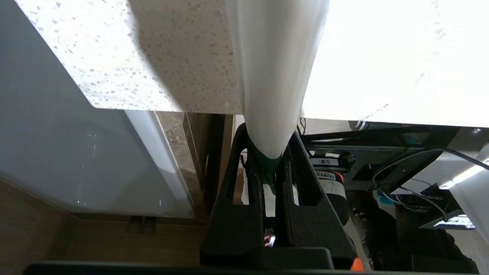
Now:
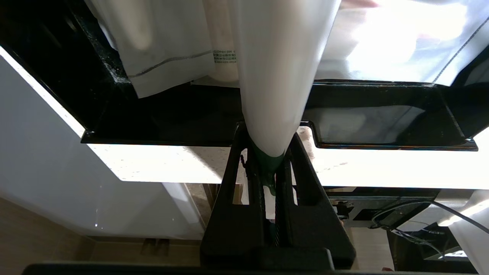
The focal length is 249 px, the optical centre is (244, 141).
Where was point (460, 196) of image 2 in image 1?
[471, 147]
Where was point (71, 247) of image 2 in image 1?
[52, 225]
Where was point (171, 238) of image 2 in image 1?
[158, 217]
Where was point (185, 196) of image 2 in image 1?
[172, 167]
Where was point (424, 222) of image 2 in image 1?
[426, 182]
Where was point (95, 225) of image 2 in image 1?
[77, 201]
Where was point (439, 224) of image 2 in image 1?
[440, 186]
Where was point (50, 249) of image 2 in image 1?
[28, 226]
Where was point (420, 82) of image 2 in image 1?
out of view
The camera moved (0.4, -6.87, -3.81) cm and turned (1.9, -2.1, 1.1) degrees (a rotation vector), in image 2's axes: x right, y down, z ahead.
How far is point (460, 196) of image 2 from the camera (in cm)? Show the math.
Match in image 1: (471, 147)
Lens distortion: small
With the camera's turn undone = (471, 147) rotated by (-1.9, 2.1, -1.1) degrees = (489, 151)
Parallax in y = 151 - 196 = -45 px
Pixels from centre = 151 - 141 = 10 px
Depth = (focal length × move down - pixels from centre × move ahead) / parallax = (249 × (-6.87) - 10 × (-3.81)) / (-45) = (-1710.63 - (-38.1)) / (-45) = -1672.53 / (-45) = 37.2 cm
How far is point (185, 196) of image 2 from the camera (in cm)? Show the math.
Match in image 1: (172, 167)
Lens distortion: small
With the camera's turn undone = (172, 167) rotated by (-1.9, 2.1, -1.1) degrees = (182, 176)
Parallax in y = 176 - 196 = -20 px
Pixels from centre = 176 - 141 = 35 px
Depth = (focal length × move down - pixels from centre × move ahead) / parallax = (249 × (-6.87) - 35 × (-3.81)) / (-20) = (-1710.63 - (-133.35)) / (-20) = -1577.28 / (-20) = 78.9 cm
